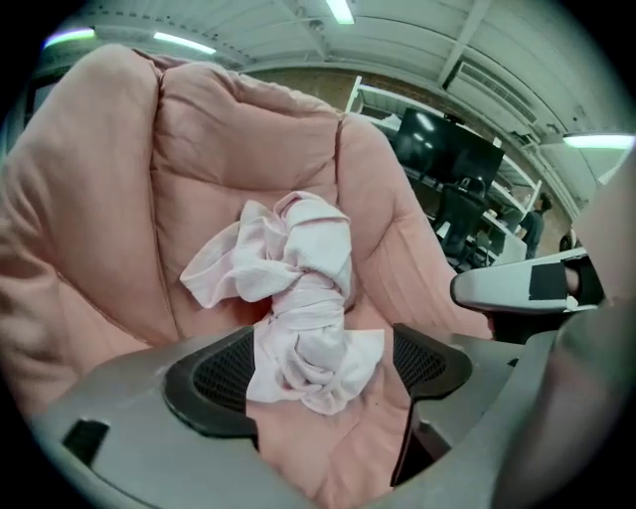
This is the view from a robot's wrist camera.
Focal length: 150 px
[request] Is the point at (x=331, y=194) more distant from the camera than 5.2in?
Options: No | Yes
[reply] Yes
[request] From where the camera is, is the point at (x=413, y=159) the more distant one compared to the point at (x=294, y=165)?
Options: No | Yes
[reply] Yes
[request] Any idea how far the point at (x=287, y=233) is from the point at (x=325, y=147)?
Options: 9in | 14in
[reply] 9in
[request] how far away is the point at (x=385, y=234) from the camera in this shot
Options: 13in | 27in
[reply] 13in
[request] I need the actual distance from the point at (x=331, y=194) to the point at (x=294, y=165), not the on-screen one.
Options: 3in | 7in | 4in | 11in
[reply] 4in
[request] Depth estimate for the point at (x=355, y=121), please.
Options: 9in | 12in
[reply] 12in
